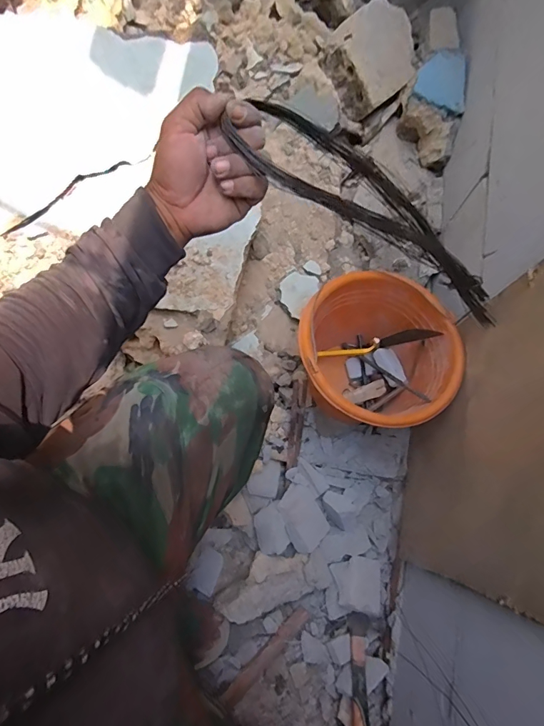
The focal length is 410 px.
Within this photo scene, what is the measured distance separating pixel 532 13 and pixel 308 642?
112.0 cm

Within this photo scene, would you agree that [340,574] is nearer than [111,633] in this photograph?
No

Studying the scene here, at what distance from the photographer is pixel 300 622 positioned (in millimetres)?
712

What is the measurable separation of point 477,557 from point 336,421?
1.060ft

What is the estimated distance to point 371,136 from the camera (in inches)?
37.00

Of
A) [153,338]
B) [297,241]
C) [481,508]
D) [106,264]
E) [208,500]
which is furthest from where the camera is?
[297,241]

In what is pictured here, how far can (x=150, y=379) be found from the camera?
0.479 metres

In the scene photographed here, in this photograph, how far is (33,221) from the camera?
27.03 inches

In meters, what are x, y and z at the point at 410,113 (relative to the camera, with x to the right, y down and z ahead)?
(0.276, -0.495, 0.917)

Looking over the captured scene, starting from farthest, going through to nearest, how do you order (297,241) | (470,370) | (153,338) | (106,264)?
(297,241) → (153,338) → (470,370) → (106,264)

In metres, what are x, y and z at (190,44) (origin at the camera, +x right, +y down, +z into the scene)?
(-0.145, -0.541, 0.771)

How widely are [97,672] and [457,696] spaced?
1.705ft

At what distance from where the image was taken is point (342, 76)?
0.915 metres

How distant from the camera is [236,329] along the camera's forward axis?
83.6 cm

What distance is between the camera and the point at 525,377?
1.690ft

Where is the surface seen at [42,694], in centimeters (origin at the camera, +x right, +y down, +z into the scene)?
(-11.2, 16.2, 18.0)

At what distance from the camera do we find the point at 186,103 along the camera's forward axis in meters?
0.401

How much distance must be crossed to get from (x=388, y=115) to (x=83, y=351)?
867 mm

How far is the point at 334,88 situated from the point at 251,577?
97.1cm

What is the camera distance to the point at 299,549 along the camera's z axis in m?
0.743

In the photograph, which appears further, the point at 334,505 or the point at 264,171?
the point at 334,505

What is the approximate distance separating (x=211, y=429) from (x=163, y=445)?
0.185 feet
